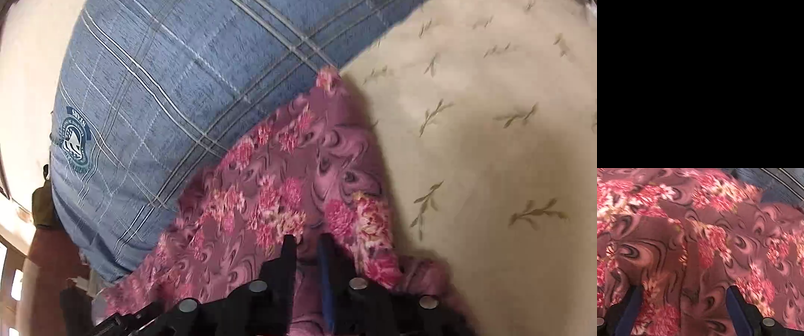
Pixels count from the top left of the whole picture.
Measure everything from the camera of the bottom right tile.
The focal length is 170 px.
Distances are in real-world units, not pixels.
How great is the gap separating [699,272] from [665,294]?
3.5 cm

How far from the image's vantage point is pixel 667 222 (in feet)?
0.455

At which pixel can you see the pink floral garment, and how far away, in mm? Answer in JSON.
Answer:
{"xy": [643, 219], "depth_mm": 132}

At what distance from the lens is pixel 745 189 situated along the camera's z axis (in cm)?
20.0

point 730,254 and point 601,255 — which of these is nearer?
point 601,255

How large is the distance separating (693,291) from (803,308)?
16.4 centimetres

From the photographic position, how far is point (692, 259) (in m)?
0.143

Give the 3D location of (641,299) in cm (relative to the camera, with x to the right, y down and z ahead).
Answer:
(-4.1, 3.3, 10.8)

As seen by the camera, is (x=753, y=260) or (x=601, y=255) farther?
(x=753, y=260)

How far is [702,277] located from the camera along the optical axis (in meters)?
0.143

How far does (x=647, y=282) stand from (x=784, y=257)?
17.2cm

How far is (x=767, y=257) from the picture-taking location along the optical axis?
0.190m

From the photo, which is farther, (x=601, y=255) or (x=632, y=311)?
(x=601, y=255)

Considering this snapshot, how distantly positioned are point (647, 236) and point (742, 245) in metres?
0.099

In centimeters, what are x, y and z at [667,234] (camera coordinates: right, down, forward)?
(-2.7, -1.5, 13.7)

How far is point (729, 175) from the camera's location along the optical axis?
0.191m

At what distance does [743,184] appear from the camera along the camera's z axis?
200mm

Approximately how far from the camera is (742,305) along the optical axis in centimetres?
9.4
